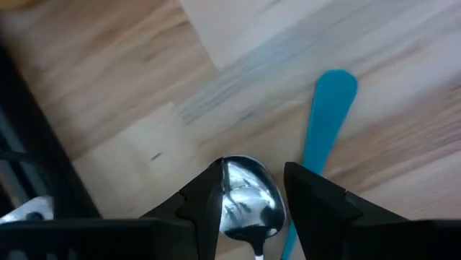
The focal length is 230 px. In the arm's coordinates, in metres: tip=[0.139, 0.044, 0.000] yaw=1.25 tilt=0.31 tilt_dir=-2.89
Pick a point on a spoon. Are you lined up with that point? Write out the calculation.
Spoon: at (246, 201)
Spot straight below the gripper: (255, 170)
Offset right in the image ≈ -0.004 m
Offset up in the image ≈ -0.014 m
Image right, in the arm's axes = (cos(yaw), sin(yaw)) = (cos(1.25), sin(1.25)) = (0.315, 0.949)
Image up, in the arm's axes = (-sin(yaw), cos(yaw)) = (-0.949, 0.315)
Move = offset right × image right + offset up × image up = -0.004 × (0.315, 0.949) + (-0.014) × (-0.949, 0.315) = (0.012, -0.008) m
Target = tip + move = (0.139, 0.044) + (0.012, -0.008) = (0.151, 0.036) m
Distance to move = √(0.012² + (-0.008)²) = 0.014 m
Lined up (within 0.02 m)? 0.014 < 0.02, so yes
